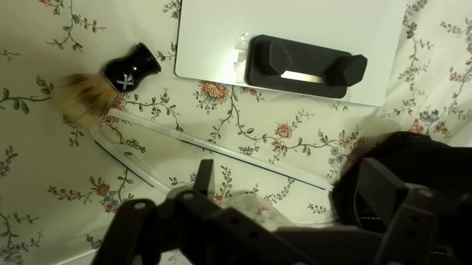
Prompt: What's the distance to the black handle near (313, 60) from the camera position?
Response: 35.3 cm

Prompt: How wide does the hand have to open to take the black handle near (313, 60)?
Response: 6.4 cm

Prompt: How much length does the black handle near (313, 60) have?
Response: 15.0 cm

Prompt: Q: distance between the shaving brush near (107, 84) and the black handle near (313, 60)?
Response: 24.9 cm

